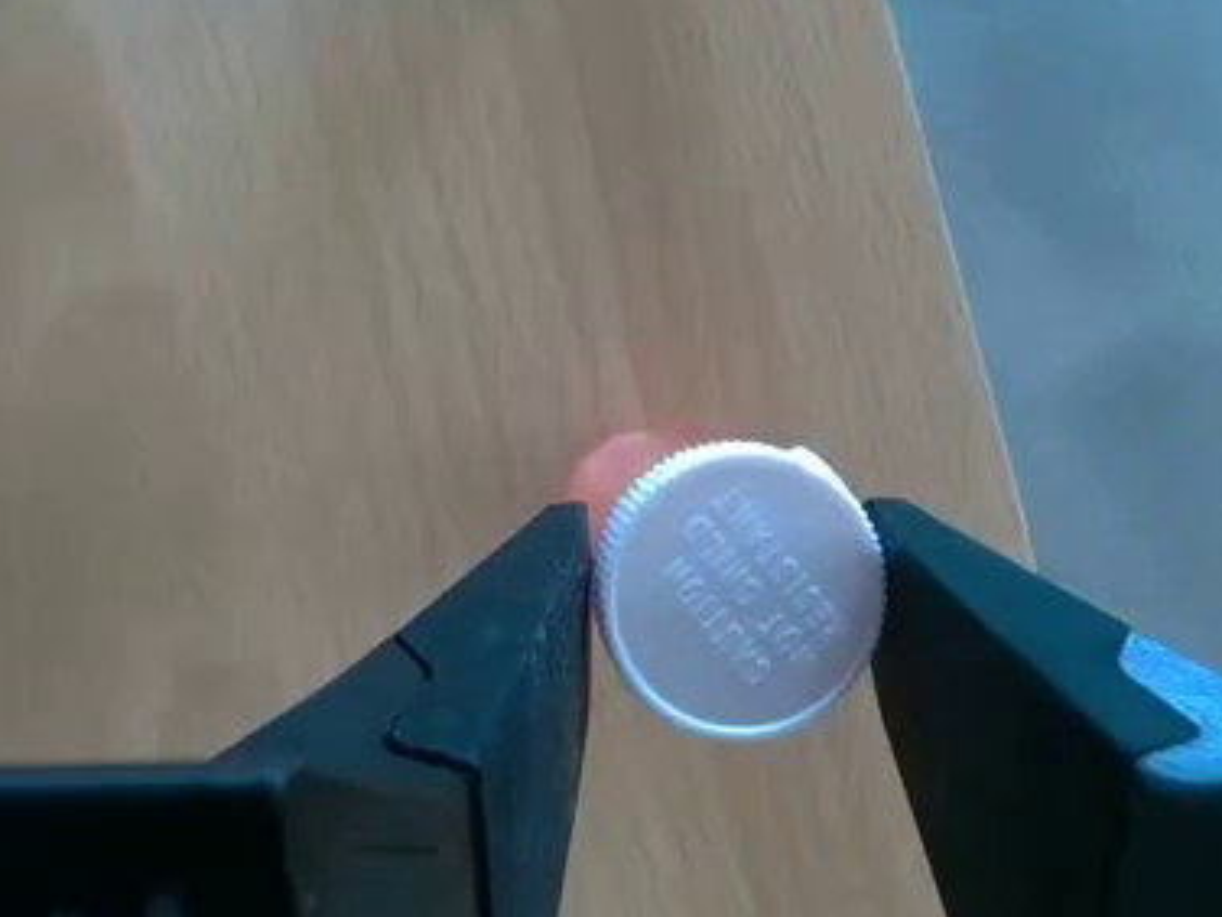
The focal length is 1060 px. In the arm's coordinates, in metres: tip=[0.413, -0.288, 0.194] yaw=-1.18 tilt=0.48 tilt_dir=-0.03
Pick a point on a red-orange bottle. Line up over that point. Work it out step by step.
Red-orange bottle: at (736, 590)
Where the gripper would land: (745, 542)
Offset right in the picture ≈ -0.004 m
Offset up in the picture ≈ -0.003 m
Picture right, in the arm's axes = (cos(yaw), sin(yaw)) = (cos(-1.18), sin(-1.18)) = (0.381, -0.925)
Picture up, in the arm's axes = (-sin(yaw), cos(yaw)) = (0.925, 0.381)
Move = offset right × picture right + offset up × picture up = -0.004 × (0.381, -0.925) + (-0.003) × (0.925, 0.381) = (-0.004, 0.003) m
Goal = tip + move = (0.413, -0.288) + (-0.004, 0.003) = (0.409, -0.285) m
Length of the move = √((-0.004)² + 0.003²) = 0.005 m
Lined up before the move (within 0.02 m)? 0.005 < 0.02, so yes
